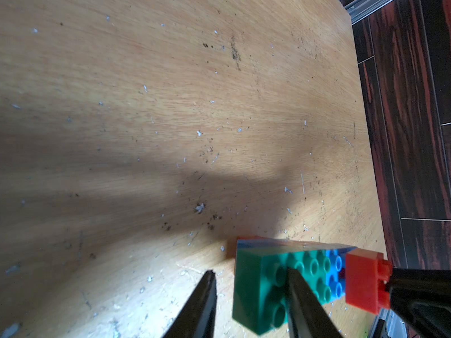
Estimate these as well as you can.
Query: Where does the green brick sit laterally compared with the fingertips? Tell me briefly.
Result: Relative to the jaws, the side-to-side position of the green brick is 0.006 metres right.
